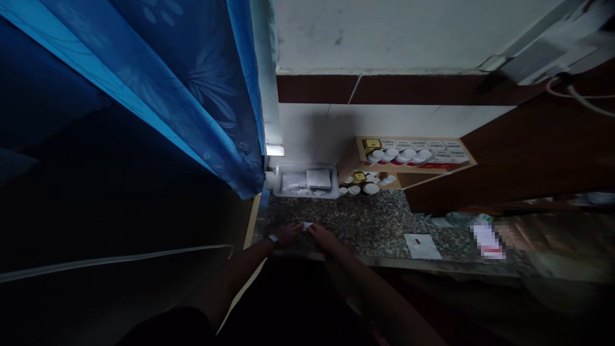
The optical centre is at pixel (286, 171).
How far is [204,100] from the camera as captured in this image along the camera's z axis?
9.23 inches

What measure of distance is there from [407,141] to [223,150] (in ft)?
1.828

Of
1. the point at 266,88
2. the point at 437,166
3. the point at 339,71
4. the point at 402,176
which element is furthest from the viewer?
the point at 402,176

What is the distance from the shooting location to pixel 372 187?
0.593 m

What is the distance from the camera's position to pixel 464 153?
41.9cm

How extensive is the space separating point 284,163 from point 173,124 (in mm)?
438

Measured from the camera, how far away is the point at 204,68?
0.598 feet

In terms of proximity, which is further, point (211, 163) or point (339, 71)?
point (211, 163)

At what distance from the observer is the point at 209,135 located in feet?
1.327

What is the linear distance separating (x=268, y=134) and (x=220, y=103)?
379 millimetres

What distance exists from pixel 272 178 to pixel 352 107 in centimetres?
46.3

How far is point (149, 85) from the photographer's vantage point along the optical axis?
24.6 cm

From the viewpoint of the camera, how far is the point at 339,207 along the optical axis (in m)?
0.638

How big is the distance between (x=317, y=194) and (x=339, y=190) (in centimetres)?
10.0

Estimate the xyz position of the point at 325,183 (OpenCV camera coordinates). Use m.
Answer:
(0.169, 0.068, 0.658)

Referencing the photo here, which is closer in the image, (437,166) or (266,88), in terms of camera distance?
(266,88)

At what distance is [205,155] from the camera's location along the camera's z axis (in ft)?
1.459

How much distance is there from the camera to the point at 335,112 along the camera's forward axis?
0.384 m

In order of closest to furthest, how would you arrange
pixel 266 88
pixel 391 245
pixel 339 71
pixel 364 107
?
pixel 339 71, pixel 364 107, pixel 266 88, pixel 391 245

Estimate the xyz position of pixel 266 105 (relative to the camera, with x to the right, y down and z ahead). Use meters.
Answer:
(-0.059, -0.264, 0.459)

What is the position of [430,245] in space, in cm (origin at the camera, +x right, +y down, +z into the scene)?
(52.6, 36.0, 55.5)

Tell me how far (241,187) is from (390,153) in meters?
0.633
